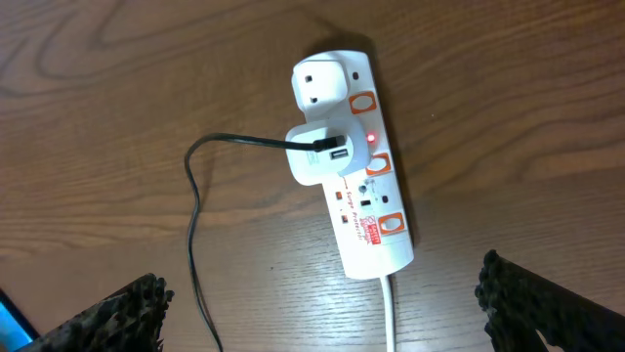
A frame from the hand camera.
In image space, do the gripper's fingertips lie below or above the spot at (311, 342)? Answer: The gripper's fingertips appear above the spot at (311, 342) in the photo.
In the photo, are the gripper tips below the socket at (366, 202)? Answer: Yes.
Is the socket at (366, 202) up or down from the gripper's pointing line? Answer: It's down in the gripper's frame.
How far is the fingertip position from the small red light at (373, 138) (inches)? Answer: I estimate 7.8 in.
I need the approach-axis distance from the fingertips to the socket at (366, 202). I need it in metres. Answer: Close to 0.174 m.
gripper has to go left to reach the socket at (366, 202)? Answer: No
